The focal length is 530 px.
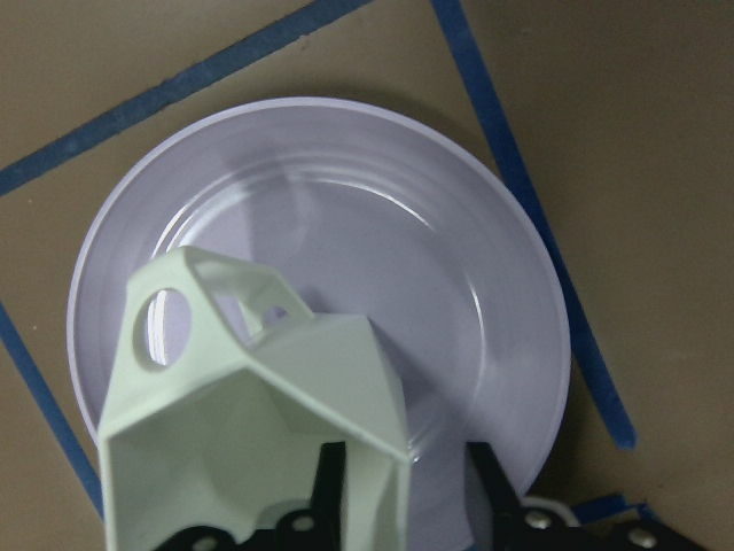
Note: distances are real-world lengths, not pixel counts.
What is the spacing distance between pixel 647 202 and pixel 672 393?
80 millimetres

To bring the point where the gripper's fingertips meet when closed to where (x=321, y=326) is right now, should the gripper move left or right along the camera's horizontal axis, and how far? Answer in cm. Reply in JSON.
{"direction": "left", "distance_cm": 3.0}

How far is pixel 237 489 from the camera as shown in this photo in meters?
0.182

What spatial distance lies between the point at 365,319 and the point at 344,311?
1.0 centimetres

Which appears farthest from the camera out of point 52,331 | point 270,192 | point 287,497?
point 52,331

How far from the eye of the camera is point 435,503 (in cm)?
23.0

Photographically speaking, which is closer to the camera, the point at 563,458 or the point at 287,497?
the point at 287,497

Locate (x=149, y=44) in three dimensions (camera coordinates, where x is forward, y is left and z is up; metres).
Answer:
(0.216, 0.090, 0.095)

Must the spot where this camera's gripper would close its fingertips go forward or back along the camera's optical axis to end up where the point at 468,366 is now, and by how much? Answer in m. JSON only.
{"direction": "forward", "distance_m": 0.062}

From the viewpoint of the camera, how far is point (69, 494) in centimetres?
26.2

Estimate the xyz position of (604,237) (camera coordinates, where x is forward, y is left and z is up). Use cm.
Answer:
(21.2, -9.4, 1.6)

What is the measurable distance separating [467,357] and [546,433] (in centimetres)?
4.2

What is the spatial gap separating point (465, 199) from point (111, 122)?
0.497 feet

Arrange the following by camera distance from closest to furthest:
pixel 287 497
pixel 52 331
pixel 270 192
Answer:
pixel 287 497 → pixel 270 192 → pixel 52 331

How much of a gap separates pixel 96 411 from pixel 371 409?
0.491 ft

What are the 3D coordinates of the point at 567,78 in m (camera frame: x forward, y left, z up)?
(0.202, -0.075, 0.076)

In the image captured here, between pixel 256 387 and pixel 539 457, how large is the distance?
0.118 m

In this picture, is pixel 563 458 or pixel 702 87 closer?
pixel 702 87

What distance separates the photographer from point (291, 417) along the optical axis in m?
0.229

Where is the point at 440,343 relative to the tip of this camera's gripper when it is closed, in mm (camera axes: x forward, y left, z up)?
(62, -17, 30)

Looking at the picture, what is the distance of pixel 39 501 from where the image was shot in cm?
26.5

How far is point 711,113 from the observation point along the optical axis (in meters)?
0.199

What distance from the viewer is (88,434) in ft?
0.836

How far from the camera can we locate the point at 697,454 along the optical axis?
0.224 meters

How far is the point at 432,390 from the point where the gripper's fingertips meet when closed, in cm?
6.9

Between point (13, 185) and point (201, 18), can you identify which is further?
point (13, 185)

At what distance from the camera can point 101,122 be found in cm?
22.5
